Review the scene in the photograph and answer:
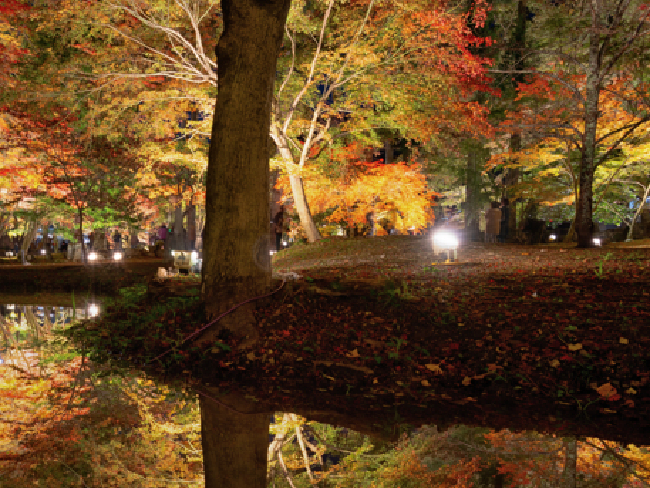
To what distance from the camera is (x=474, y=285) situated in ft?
24.9

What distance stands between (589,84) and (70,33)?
38.0 ft

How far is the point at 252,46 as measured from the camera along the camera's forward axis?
5.70 metres

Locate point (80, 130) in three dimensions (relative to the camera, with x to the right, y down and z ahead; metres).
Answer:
(-8.50, -3.89, 18.12)

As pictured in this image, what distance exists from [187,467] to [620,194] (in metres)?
29.6

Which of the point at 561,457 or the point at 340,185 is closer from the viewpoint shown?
the point at 561,457

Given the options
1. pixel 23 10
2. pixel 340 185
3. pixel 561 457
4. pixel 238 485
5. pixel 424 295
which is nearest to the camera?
pixel 238 485

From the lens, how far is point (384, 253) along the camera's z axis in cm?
1329

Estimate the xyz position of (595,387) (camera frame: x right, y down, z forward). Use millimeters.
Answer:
(2161, 1236, 5020)

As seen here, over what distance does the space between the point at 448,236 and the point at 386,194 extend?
8976 mm

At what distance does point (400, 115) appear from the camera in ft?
48.3

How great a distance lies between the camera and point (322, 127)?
1559cm

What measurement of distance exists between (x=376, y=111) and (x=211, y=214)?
35.7 feet

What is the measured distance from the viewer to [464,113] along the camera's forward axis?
15214 mm

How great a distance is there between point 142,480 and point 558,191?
79.3 ft

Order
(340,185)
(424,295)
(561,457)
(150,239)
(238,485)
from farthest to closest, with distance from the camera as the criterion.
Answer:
(150,239)
(340,185)
(424,295)
(561,457)
(238,485)

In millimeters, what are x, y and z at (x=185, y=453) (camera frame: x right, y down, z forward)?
(-1030, 1526, 3749)

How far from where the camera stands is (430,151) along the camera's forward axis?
24.8 metres

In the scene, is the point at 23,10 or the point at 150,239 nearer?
the point at 23,10

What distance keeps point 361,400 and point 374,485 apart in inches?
59.8

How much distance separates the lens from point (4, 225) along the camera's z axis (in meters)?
30.2

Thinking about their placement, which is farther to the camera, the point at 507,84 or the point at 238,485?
the point at 507,84

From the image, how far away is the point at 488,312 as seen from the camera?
6371 mm
